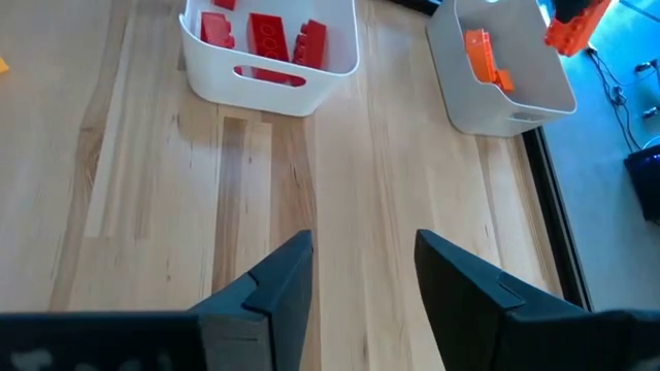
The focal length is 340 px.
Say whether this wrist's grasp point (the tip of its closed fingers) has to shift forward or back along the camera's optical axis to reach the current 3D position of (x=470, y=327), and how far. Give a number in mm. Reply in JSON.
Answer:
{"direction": "back", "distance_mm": 38}

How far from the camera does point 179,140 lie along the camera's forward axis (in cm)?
28.2

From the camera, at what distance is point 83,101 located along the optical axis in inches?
10.25

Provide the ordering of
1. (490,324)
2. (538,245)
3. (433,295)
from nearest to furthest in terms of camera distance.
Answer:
1. (490,324)
2. (433,295)
3. (538,245)

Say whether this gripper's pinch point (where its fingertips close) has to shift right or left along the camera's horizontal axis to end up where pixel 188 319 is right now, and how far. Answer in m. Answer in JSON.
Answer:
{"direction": "left", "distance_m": 0.026}

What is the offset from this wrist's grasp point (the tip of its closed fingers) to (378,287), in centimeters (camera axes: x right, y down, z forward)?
(3.0, 7.6, 20.4)

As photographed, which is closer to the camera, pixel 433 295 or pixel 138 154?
pixel 433 295

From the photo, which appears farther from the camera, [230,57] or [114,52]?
[114,52]

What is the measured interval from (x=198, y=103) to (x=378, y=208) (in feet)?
0.650

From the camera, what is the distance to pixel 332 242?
12.15 inches

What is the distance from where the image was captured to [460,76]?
40.4 cm

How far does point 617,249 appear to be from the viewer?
1.966 m

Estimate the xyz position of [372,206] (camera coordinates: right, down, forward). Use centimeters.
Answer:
(3.8, 2.1, 33.9)

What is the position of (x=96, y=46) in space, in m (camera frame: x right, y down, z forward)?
(-0.202, -0.117, 0.278)

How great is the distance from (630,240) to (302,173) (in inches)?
100.94

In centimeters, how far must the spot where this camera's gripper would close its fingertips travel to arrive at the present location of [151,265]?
20.3

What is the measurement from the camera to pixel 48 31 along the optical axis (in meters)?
0.267

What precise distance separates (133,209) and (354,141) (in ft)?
0.696

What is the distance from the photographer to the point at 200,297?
250mm

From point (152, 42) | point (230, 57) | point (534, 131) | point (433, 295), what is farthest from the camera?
point (534, 131)

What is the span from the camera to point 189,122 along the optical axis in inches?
11.42

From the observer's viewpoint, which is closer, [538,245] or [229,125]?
[229,125]

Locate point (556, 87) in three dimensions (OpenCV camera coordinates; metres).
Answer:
(0.284, -0.128, 0.425)

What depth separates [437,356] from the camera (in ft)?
1.033

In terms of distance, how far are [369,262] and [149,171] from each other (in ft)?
0.677

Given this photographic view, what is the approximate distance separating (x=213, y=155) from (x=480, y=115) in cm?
30.0

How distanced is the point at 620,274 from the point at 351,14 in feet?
7.807
